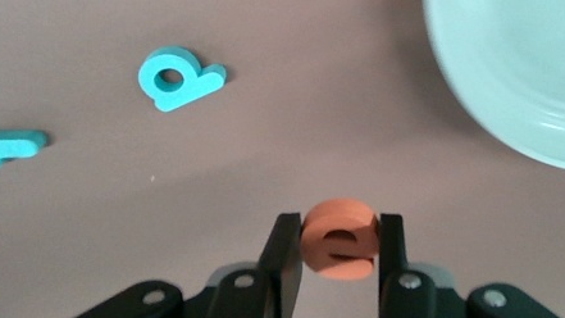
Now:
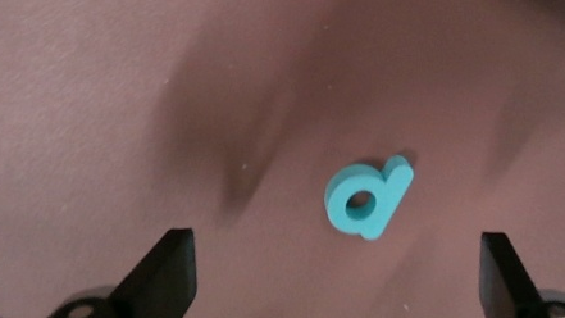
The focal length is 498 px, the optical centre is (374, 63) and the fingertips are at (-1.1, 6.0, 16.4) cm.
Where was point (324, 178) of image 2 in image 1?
[157, 44]
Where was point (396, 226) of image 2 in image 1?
[186, 113]
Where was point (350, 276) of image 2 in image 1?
[127, 126]
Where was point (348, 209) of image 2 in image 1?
[158, 76]
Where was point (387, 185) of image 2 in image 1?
[198, 80]
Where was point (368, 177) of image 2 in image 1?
[188, 65]
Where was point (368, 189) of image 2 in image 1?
[182, 73]
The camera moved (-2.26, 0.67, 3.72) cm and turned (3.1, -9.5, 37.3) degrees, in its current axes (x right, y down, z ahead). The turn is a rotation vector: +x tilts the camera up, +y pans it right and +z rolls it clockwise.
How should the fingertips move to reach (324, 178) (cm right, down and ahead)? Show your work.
Same point in image 1: (157, 44)
Lens distortion: small
Without the rotation = (157, 44) rotated by (-3.1, 9.5, -37.3) degrees = (282, 173)
Disparity in x = 282 − 324 = -42 px
Pixels from centre = 282 − 374 = -92 px
Depth = (focal length × move right − pixels from centre × move ahead) / disparity = (498 × (-2.26) − (-92) × 3.72) / (-42) = (-1125.48 − (-342.24)) / (-42) = -783.24 / (-42) = 18.6 cm
Right of the camera = (x − centre x) × depth / focal length = (324 − 374) × 18.6 / 498 = -1.9 cm
Down from the camera = (y − centre y) × depth / focal length = (178 − 63) × 18.6 / 498 = 4.3 cm
From the fingertips = (right, down, depth) − fingertips = (-1.9, 4.3, 18.6) − (-1.1, 6.0, 16.4) = (-0.8, -1.7, 2.2) cm
If I closed now, would that point be between the fingertips? no
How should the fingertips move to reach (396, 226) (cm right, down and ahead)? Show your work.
Same point in image 1: (186, 113)
Lens distortion: small
Without the rotation = (186, 113) rotated by (-3.1, 9.5, -37.3) degrees = (343, 212)
Disparity in x = 343 − 396 = -53 px
Pixels from centre = 343 − 374 = -31 px
Depth = (focal length × move right − pixels from centre × move ahead) / disparity = (498 × (-2.26) − (-31) × 3.72) / (-53) = (-1125.48 − (-115.32)) / (-53) = -1010.16 / (-53) = 19.1 cm
Right of the camera = (x − centre x) × depth / focal length = (396 − 374) × 19.1 / 498 = 0.8 cm
Down from the camera = (y − centre y) × depth / focal length = (226 − 63) × 19.1 / 498 = 6.3 cm
From the fingertips = (right, down, depth) − fingertips = (0.8, 6.3, 19.1) − (-1.1, 6.0, 16.4) = (1.9, 0.3, 2.7) cm
If I closed now, would that point be between the fingertips? no
